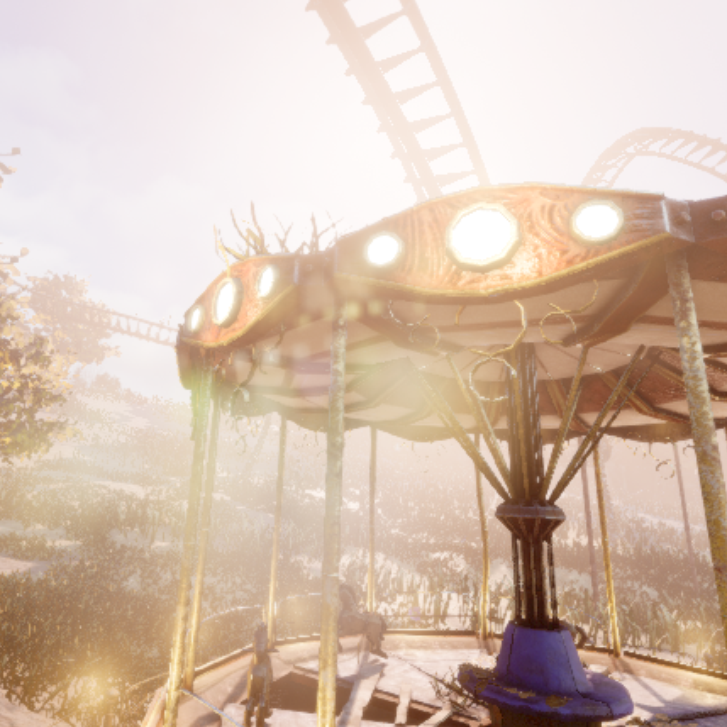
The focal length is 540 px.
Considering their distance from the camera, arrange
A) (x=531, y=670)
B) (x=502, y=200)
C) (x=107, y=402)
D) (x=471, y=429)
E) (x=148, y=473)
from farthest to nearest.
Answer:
(x=107, y=402)
(x=148, y=473)
(x=471, y=429)
(x=531, y=670)
(x=502, y=200)

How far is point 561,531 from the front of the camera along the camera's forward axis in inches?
1504

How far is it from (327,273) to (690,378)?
2.03m

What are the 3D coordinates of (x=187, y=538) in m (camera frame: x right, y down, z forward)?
(-1.50, 1.46, 4.55)

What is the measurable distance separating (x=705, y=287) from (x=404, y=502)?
36459mm

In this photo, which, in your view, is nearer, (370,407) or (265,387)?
(265,387)

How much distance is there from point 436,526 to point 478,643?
2579cm

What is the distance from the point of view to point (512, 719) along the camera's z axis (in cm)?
553

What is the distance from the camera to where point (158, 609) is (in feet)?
40.0

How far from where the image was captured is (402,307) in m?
3.85

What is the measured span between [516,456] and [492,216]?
12.9 ft

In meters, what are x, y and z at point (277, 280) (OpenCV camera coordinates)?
(-0.60, -0.57, 3.61)

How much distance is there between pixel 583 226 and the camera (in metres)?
2.87

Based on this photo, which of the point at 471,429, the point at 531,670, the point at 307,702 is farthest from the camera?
the point at 471,429

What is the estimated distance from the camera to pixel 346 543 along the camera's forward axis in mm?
25142

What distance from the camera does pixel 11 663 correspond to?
7948 mm

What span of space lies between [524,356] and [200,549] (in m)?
4.40

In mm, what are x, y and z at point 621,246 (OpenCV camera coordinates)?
(1282, -598, 2825)

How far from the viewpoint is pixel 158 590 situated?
543 inches

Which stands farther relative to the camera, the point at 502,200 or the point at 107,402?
the point at 107,402

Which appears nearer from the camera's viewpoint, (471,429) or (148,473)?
(471,429)

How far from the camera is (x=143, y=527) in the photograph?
849 inches

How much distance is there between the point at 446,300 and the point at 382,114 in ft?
42.7
